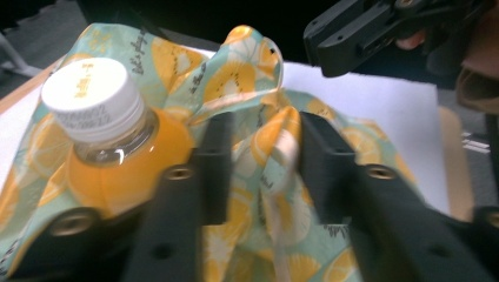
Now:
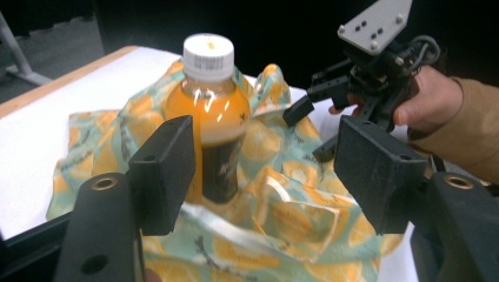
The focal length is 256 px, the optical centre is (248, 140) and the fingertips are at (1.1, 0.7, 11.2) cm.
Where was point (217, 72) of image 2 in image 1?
[106, 126]
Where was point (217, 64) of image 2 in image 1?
[97, 118]
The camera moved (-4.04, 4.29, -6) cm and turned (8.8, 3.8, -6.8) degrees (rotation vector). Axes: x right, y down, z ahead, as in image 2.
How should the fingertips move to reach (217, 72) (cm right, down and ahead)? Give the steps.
Match in image 1: (106, 126)
Lens distortion: small
With the camera's turn undone = (106, 126) rotated by (-8.8, -3.8, 6.8) degrees = (84, 147)
Disparity in x = 84 − 217 = -133 px
Pixels from centre = 84 − 248 = -164 px
Depth = (focal length × move right − pixels from centre × move ahead) / disparity = (256 × (-4.04) − (-164) × (-6)) / (-133) = (-1034.24 − 984) / (-133) = -2018.24 / (-133) = 15.2 cm
Right of the camera = (x − centre x) × depth / focal length = (217 − 248) × 15.2 / 256 = -1.8 cm
Down from the camera = (y − centre y) × depth / focal length = (72 − 140) × 15.2 / 256 = -4.0 cm
Offset = (right, down, depth) − fingertips = (-1.8, -4.0, 15.2) − (1.1, 0.7, 11.2) = (-2.9, -4.7, 4.0) cm
Between the fingers? no
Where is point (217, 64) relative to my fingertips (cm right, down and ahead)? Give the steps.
Match in image 1: (97, 118)
Lens distortion: small
With the camera's turn undone = (97, 118) rotated by (-8.8, -3.8, 6.8) degrees = (76, 138)
Disparity in x = 76 − 217 = -141 px
Pixels from centre = 76 − 248 = -172 px
Depth = (focal length × move right − pixels from centre × move ahead) / disparity = (256 × (-4.04) − (-172) × (-6)) / (-141) = (-1034.24 − 1032) / (-141) = -2066.24 / (-141) = 14.7 cm
Right of the camera = (x − centre x) × depth / focal length = (217 − 248) × 14.7 / 256 = -1.8 cm
Down from the camera = (y − centre y) × depth / focal length = (64 − 140) × 14.7 / 256 = -4.4 cm
Offset = (right, down, depth) − fingertips = (-1.8, -4.4, 14.7) − (1.1, 0.7, 11.2) = (-2.9, -5.1, 3.5) cm
Between the fingers? no
